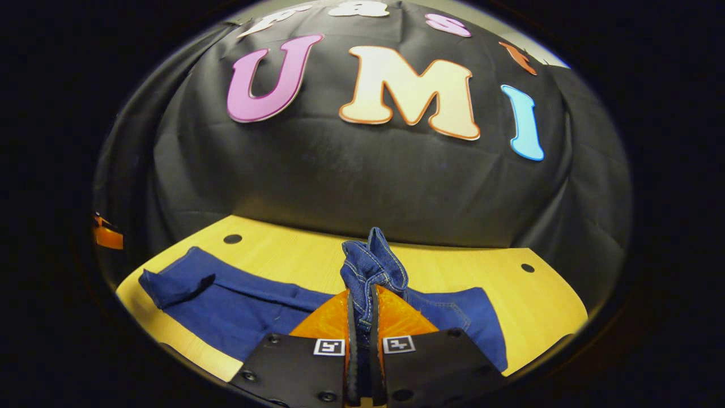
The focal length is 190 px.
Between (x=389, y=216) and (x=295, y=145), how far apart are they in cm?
34.3

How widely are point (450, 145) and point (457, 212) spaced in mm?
224

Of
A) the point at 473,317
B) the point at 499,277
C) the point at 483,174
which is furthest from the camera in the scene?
the point at 483,174

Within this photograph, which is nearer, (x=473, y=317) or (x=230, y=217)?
(x=473, y=317)

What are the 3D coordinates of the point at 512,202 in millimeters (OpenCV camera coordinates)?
(502, -25, 459)

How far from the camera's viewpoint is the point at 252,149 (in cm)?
44.5

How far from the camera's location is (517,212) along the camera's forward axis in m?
0.473

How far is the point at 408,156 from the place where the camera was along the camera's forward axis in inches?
17.31

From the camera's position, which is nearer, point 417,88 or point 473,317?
point 473,317

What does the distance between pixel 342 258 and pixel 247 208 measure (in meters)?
0.401

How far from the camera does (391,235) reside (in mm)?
537

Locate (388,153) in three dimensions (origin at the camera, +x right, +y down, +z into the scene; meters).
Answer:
(0.065, -0.159, 0.440)

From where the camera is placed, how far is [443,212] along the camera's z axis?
0.494 meters

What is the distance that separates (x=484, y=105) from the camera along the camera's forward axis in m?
0.369

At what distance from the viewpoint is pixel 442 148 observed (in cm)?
42.5

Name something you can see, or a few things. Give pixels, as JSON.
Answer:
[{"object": "denim", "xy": [238, 300]}, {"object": "stitched waist", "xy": [374, 266]}]

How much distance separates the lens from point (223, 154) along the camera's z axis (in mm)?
455

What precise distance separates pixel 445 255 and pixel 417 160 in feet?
0.985
